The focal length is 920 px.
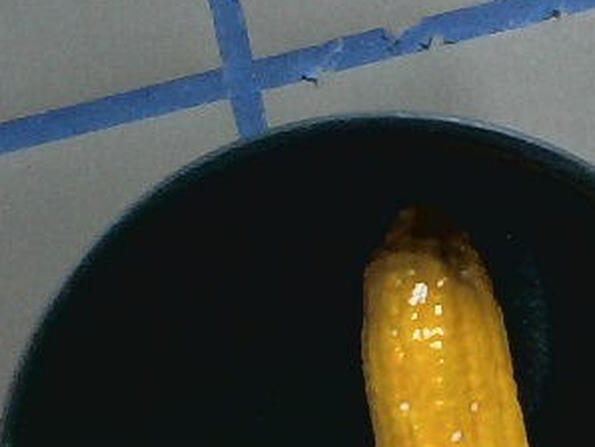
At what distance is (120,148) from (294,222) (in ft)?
0.206

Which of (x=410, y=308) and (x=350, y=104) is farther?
(x=350, y=104)

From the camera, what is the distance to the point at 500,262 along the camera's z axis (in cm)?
27.4

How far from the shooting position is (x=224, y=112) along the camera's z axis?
11.56 inches

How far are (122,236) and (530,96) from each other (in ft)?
0.438

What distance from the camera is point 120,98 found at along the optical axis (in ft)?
0.981

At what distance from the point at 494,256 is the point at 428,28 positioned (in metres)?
0.073

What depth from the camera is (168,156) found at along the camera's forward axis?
0.973 ft

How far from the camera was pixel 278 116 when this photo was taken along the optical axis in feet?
0.955

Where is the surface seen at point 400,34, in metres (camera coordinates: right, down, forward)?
(0.032, -0.059, 0.285)

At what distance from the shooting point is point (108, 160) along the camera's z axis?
0.300 meters

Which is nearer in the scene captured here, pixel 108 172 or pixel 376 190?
pixel 376 190

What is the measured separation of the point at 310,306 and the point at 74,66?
4.28 inches

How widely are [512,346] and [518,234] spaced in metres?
0.034

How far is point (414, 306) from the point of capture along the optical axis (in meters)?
0.228

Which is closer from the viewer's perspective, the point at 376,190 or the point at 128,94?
the point at 376,190

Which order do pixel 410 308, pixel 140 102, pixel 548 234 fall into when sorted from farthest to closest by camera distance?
1. pixel 140 102
2. pixel 548 234
3. pixel 410 308

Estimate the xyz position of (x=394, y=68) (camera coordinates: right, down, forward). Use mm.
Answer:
(30, -48, 285)

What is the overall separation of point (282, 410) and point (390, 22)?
125 mm

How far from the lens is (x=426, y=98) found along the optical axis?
0.283m

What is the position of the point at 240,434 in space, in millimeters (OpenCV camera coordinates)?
(-17, 65, 289)

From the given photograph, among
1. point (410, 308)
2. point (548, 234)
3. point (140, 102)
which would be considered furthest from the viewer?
point (140, 102)

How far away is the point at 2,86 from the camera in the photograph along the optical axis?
305 mm
